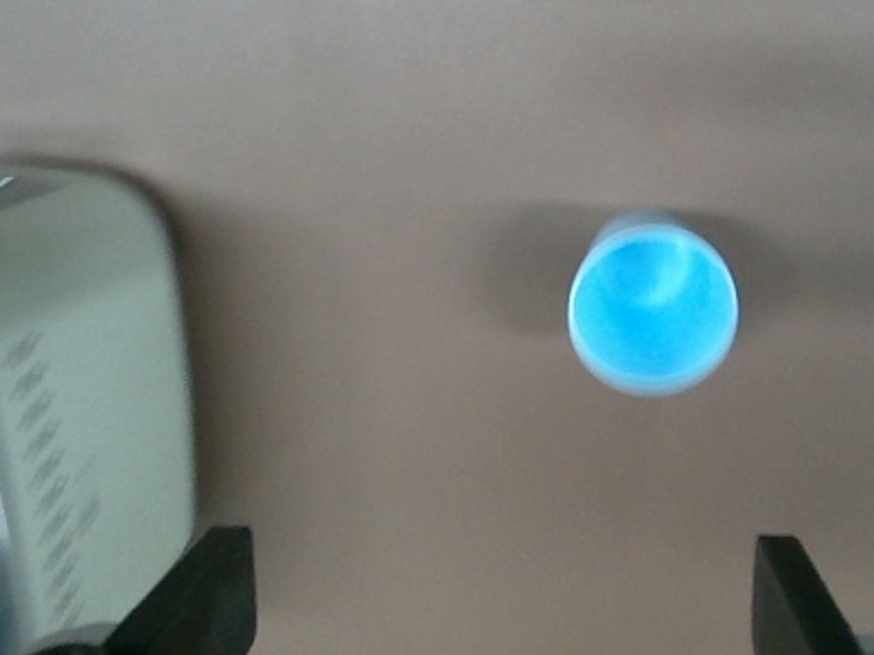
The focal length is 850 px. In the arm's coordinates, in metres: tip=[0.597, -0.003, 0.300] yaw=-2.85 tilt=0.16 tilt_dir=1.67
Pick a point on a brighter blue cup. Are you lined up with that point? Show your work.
Brighter blue cup: pixel (651, 305)
Spot straight below the gripper: (556, 232)
Gap right in the picture ≈ 0.052 m
Gap up in the picture ≈ -0.041 m
Picture right, in the arm's axes = (cos(yaw), sin(yaw)) = (cos(-2.85), sin(-2.85)) = (-0.958, -0.287)
Picture up, in the arm's axes = (-sin(yaw), cos(yaw)) = (0.287, -0.958)
Move = gap right × picture right + gap up × picture up = 0.052 × (-0.958, -0.287) + (-0.041) × (0.287, -0.958) = (-0.062, 0.024) m
New position = tip + move = (0.597, -0.003) + (-0.062, 0.024) = (0.535, 0.021) m
Length of the move = √((-0.062)² + 0.024²) = 0.066 m
Lined up (within 0.02 m)? 0.066 ≥ 0.02, so no
